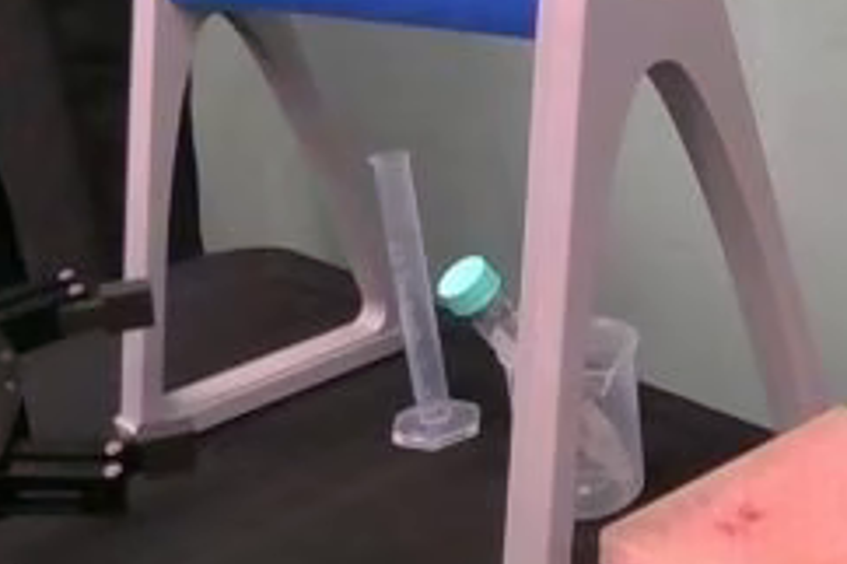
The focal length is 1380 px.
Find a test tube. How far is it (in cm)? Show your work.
Location: (435, 422)
Edges: (415, 194), (437, 446)
Apparent span = sqrt((437 - 415)**2 + (446 - 194)**2) = 253 px
Physical span ~ 11.6 cm
Distance = focal length * physical span / apparent span = 1380 * 11.6 / 253 = 63.3 cm
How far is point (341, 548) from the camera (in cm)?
55.2
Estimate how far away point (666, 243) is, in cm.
100.8
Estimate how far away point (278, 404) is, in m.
0.69
